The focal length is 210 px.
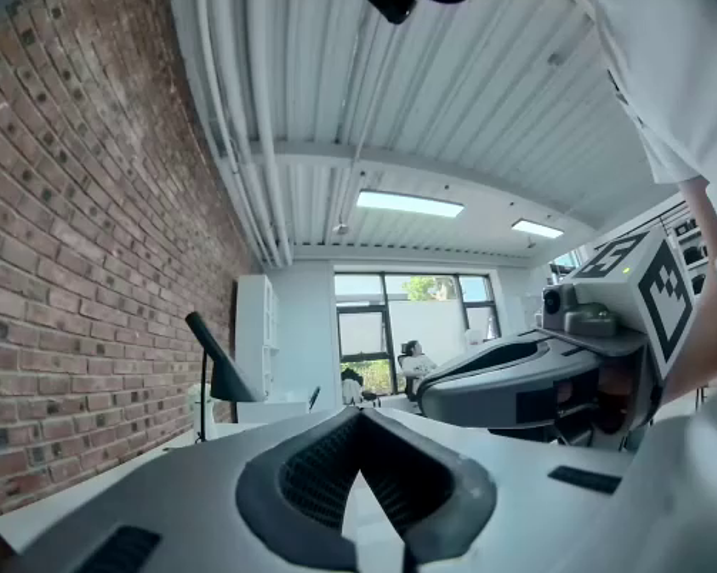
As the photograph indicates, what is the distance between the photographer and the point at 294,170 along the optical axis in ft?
6.59

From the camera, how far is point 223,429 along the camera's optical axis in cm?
87.6

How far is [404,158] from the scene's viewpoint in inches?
73.87

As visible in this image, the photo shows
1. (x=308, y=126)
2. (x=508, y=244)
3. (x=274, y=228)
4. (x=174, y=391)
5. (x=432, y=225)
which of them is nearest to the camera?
(x=174, y=391)

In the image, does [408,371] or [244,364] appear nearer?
[244,364]

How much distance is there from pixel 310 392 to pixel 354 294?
1.77 meters

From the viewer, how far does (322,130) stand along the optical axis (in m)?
1.65

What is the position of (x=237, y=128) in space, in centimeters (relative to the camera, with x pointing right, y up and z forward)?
(-77.5, 103.6, 112.1)

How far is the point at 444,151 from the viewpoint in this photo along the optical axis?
1907mm

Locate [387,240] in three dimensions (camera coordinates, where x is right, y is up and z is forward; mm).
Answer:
(480, 786, 3581)

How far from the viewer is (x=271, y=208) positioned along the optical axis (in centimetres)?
236.8

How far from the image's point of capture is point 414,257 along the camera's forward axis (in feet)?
12.56

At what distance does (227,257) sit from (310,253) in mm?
1779

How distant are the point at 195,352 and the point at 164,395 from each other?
1.323 feet

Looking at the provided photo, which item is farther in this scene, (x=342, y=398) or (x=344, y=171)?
(x=342, y=398)

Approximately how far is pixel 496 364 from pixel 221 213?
2027mm

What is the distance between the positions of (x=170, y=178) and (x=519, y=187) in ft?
11.10

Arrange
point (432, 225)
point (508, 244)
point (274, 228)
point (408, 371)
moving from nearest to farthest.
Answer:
point (274, 228)
point (408, 371)
point (432, 225)
point (508, 244)

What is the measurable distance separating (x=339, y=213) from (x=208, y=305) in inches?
76.67

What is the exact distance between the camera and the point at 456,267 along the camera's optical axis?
410.4 centimetres

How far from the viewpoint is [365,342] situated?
3503mm

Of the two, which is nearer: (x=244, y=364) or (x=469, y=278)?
(x=244, y=364)

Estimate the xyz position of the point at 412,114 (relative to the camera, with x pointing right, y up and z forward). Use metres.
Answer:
(0.459, 1.471, 1.551)
